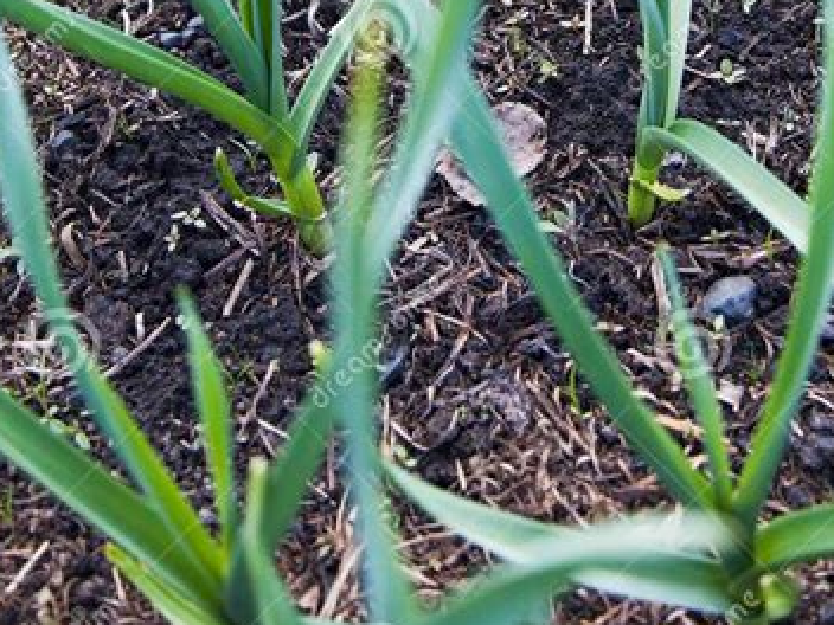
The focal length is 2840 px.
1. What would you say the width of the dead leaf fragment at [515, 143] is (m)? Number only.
0.031
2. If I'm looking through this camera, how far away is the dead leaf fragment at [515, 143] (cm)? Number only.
112.0
